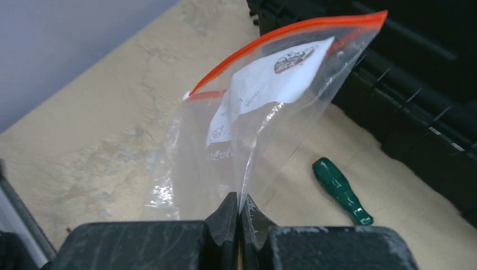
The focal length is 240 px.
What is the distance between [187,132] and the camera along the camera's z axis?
33.4cm

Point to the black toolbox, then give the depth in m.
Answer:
(427,84), 0.197 m

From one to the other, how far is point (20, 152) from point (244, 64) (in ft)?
1.279

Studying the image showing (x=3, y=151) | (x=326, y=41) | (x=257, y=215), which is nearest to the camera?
(x=257, y=215)

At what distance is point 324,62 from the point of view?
0.131 metres

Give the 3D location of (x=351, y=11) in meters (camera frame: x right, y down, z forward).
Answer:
(0.098, -0.114, 0.218)

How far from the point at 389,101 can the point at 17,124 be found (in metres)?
0.518

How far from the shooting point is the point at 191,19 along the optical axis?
0.468 meters

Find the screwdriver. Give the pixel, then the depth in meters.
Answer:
(342, 190), 0.266 meters

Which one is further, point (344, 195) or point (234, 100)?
point (344, 195)

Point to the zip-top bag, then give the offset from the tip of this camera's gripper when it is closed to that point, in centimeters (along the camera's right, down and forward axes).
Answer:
(264, 130), offset (1.3, -4.0, -2.1)

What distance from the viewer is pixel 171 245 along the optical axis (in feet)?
0.103

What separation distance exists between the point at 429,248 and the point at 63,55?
578 millimetres

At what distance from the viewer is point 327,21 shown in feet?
0.474

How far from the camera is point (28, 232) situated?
0.970ft

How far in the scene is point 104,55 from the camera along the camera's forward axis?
0.460 m

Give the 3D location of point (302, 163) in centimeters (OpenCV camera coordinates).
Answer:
(7.5, 3.2, 30.8)

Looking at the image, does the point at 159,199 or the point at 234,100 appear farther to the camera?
the point at 159,199

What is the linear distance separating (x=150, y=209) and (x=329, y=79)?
0.259 metres

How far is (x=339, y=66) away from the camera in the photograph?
0.134m
